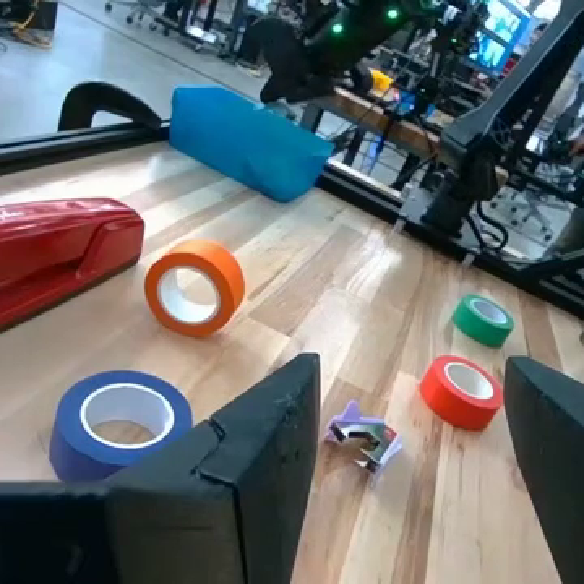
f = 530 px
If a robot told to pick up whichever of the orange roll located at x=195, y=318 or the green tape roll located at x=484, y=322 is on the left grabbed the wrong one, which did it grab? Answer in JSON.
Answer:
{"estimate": "the green tape roll"}
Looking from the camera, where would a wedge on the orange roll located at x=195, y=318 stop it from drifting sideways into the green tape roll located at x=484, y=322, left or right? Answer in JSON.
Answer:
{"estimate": "right"}
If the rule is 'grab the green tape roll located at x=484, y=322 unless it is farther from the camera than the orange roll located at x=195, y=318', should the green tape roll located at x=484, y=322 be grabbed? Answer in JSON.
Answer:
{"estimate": "no"}
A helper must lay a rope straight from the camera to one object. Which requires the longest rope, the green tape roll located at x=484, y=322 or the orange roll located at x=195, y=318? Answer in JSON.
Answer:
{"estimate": "the green tape roll"}
